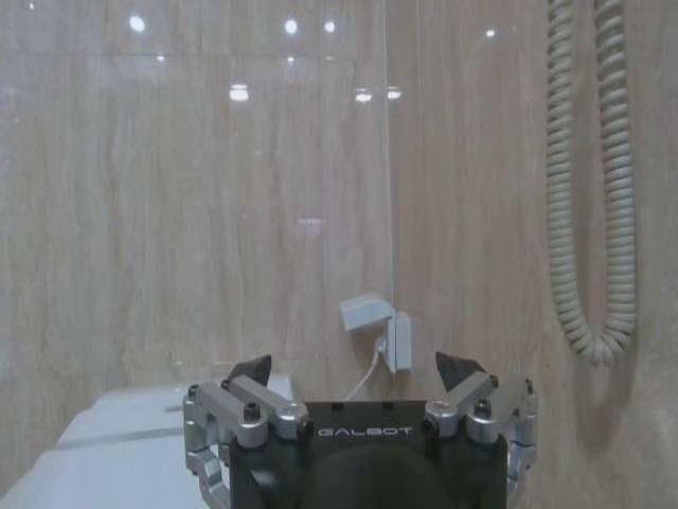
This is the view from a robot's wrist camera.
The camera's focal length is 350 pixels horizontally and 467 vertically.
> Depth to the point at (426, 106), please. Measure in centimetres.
Around 69.2 centimetres.
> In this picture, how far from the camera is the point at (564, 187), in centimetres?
Around 25.0 centimetres.
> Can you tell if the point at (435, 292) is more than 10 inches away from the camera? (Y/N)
Y.
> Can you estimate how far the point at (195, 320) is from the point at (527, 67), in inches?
Around 31.0 inches.
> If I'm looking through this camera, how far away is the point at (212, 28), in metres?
Around 0.846 metres.
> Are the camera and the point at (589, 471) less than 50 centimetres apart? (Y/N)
Y.
